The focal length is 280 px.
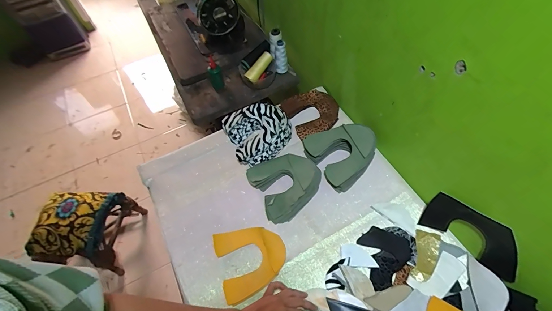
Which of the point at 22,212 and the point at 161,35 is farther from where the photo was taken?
the point at 22,212

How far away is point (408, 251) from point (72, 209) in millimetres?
1202

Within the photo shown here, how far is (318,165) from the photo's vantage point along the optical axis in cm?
76.4

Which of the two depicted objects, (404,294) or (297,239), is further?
(297,239)

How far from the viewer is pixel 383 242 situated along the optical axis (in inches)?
24.79

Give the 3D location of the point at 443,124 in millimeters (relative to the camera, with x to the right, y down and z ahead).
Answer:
(323, -59, 534)

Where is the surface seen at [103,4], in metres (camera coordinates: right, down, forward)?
(-1.434, -1.257, 2.297)

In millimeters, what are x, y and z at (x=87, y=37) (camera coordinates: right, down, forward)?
(-1504, -937, 2202)

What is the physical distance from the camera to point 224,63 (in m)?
1.02

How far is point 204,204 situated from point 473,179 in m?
0.59

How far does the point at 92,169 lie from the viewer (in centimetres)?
161.1

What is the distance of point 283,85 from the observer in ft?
3.13

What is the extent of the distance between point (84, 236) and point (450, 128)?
4.128 feet

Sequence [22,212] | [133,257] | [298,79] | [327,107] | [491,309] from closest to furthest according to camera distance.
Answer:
1. [491,309]
2. [327,107]
3. [298,79]
4. [133,257]
5. [22,212]

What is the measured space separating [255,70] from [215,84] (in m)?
0.15

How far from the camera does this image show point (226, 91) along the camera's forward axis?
0.96 m

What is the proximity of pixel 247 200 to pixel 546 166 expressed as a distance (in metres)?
0.57

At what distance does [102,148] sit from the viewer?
1.70m

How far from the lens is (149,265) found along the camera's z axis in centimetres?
135.1

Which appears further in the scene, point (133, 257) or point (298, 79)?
point (133, 257)

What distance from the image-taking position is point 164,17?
115.0cm

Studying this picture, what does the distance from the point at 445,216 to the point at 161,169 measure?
27.73 inches

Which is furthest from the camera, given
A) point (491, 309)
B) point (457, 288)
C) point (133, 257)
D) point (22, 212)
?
point (22, 212)
